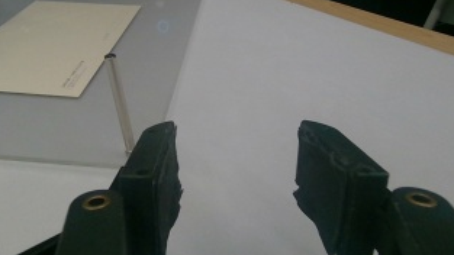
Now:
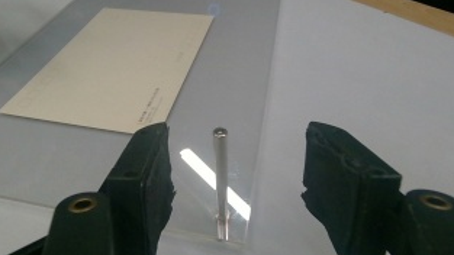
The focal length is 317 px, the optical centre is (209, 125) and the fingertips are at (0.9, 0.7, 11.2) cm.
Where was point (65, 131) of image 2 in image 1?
out of view
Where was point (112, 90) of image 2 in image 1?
[38, 63]
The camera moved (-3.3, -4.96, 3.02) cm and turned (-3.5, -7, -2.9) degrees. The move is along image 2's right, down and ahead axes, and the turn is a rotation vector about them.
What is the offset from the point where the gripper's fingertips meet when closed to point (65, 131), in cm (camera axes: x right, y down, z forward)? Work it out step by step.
Match in image 1: out of view, so can't triangulate
Depth by eye ≈ 22.9 cm
Right of the camera = (x - centre x) * depth / focal length = (65 - 209) * 22.9 / 317 = -10.4 cm
Down from the camera = (y - centre y) * depth / focal length = (131 - 125) * 22.9 / 317 = 0.4 cm
Offset = (right, down, depth) - fingertips = (-10.4, 0.4, 22.9) - (0.9, 0.7, 11.2) = (-11.3, -0.3, 11.7) cm
Is that point where the fingertips would close? no
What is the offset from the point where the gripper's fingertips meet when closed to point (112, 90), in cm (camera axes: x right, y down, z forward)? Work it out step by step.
Match in image 1: (38, 63)
Lens distortion: small
Corrected for the turn = (38, 63) rotated by (3.5, 7, 2.9) degrees = (87, 39)
Disparity in y = 39 - 90 = -51 px
Pixels from centre = 39 - 125 = -86 px
Depth = (focal length * move down - pixels from centre * move ahead) / disparity = (317 * (-4.96) - (-86) * 3.02) / (-51) = (-1572.32 - (-259.72)) / (-51) = -1312.6 / (-51) = 25.7 cm
Right of the camera = (x - centre x) * depth / focal length = (112 - 209) * 25.7 / 317 = -7.9 cm
Down from the camera = (y - centre y) * depth / focal length = (90 - 125) * 25.7 / 317 = -2.8 cm
Offset = (right, down, depth) - fingertips = (-7.9, -2.8, 25.7) - (0.9, 0.7, 11.2) = (-8.8, -3.5, 14.5) cm
Is that point where the fingertips would close? no
